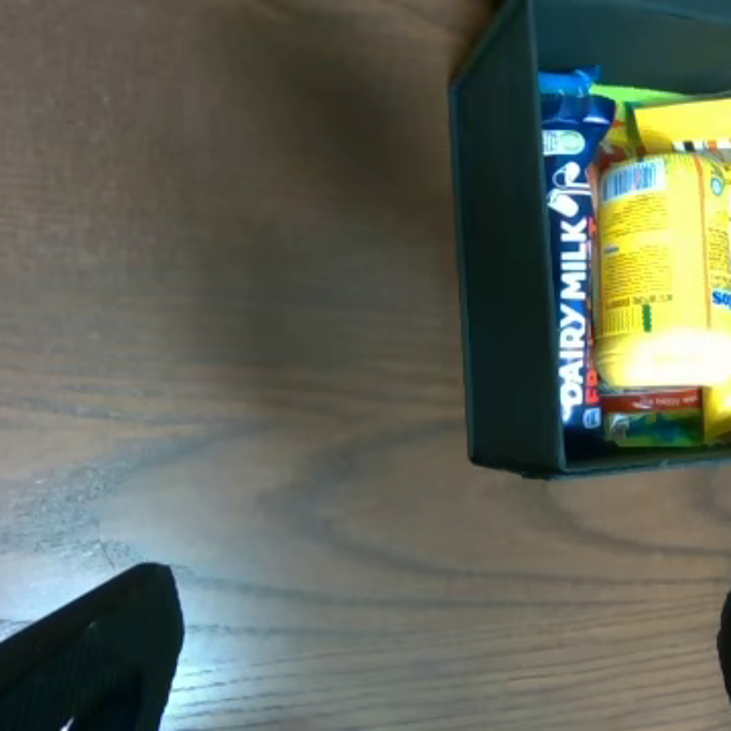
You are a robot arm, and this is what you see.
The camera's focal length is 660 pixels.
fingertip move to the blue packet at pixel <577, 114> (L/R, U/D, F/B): 2.1 in right / 1.8 in up / 8.3 in forward
